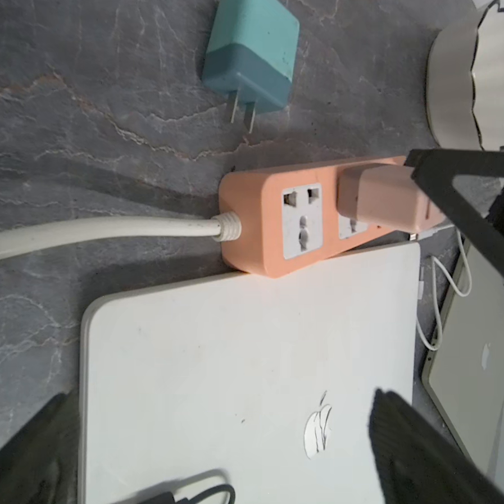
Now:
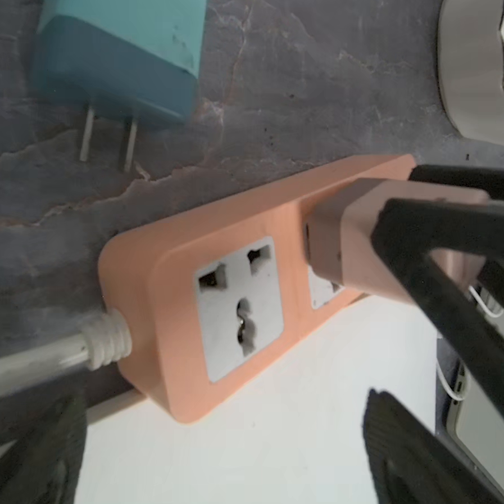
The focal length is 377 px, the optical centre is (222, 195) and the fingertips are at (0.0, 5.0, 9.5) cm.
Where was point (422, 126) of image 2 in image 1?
[412, 137]
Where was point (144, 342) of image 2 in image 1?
[250, 229]
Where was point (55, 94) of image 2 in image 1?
[218, 85]
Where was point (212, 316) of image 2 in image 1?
[288, 220]
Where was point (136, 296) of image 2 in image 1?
[251, 198]
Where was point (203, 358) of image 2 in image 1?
[282, 242]
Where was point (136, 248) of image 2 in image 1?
[245, 177]
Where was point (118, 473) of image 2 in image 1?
[227, 315]
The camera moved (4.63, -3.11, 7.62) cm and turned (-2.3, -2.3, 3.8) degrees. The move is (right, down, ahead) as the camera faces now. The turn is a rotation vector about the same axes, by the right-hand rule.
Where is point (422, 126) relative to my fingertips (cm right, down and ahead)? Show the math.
In image 1: (412, 137)
Lens distortion: small
With the camera's turn undone = (412, 137) rotated by (2.3, 2.3, -3.8) degrees = (428, 107)
Shift in y = 107 - 126 = -19 px
Pixels from centre = 107 - 195 = -88 px
Depth = (focal length * move down - pixels from centre * move ahead) / shift = (377 * (-3.11) - (-88) * 7.62) / (-19) = (-1172.47 - (-670.56)) / (-19) = -501.91 / (-19) = 26.4 cm
Right of the camera ≈ 14.1 cm
Down from the camera ≈ -4.5 cm
From the fingertips = (right, down, depth) - fingertips = (14.1, -4.5, 26.4) - (0.0, 5.0, 9.5) = (14.1, -9.5, 16.9) cm
Is that point where the fingertips would close? no
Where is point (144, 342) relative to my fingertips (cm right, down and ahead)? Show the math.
In image 1: (250, 229)
Lens distortion: small
With the camera's turn undone = (250, 229) rotated by (2.3, 2.3, -3.8) degrees = (267, 211)
Shift in y = 211 - 342 = -131 px
Pixels from centre = 211 - 195 = 16 px
Depth = (focal length * move down - pixels from centre * move ahead) / shift = (377 * (-3.11) - 16 * 7.62) / (-131) = (-1172.47 - 121.92) / (-131) = -1294.39 / (-131) = 9.9 cm
Right of the camera ≈ -2.0 cm
Down from the camera ≈ 3.6 cm
From the fingertips = (right, down, depth) - fingertips = (-2.0, 3.6, 9.9) - (0.0, 5.0, 9.5) = (-2.0, -1.4, 0.4) cm
Is that point where the fingertips would close? maybe
